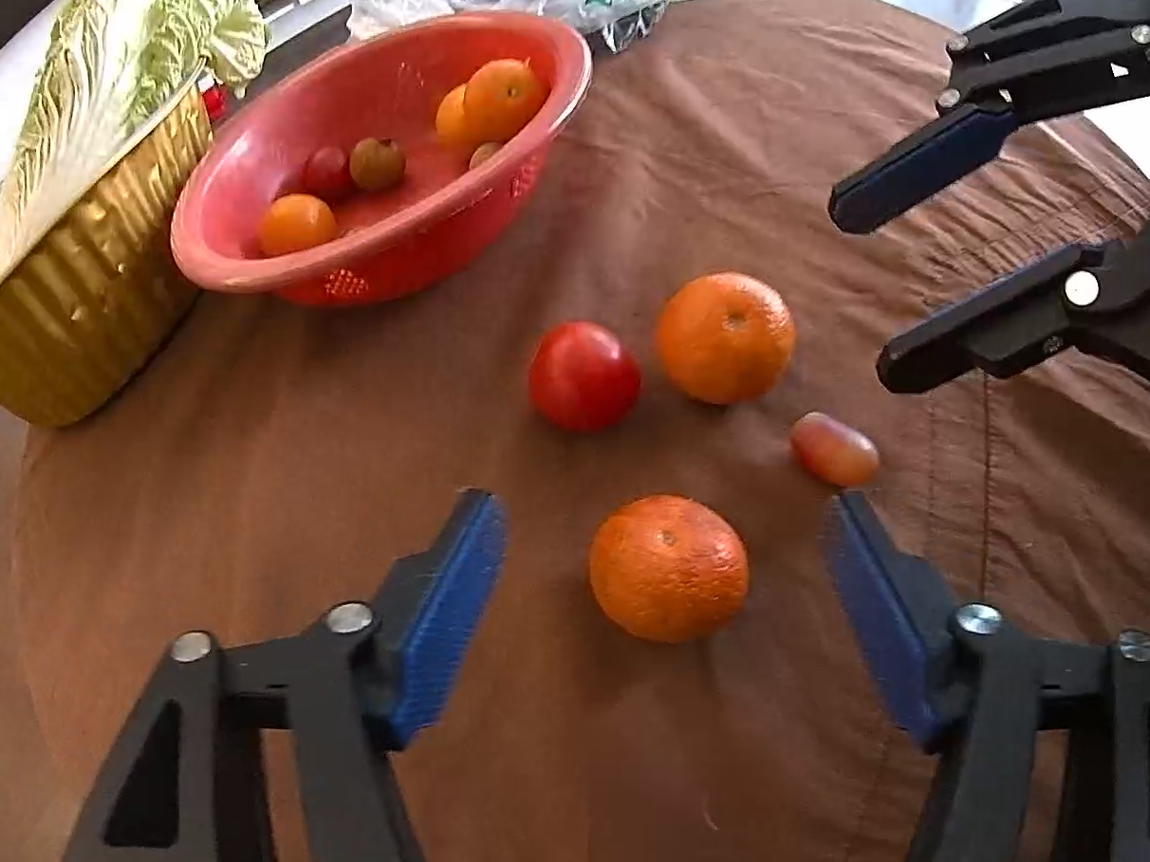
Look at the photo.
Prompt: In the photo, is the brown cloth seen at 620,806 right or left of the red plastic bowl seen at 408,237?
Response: right

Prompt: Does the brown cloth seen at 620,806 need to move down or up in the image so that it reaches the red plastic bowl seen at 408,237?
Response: up

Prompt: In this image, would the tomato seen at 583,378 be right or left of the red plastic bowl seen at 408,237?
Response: right

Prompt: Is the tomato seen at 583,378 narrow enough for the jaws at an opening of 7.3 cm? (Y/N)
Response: Y

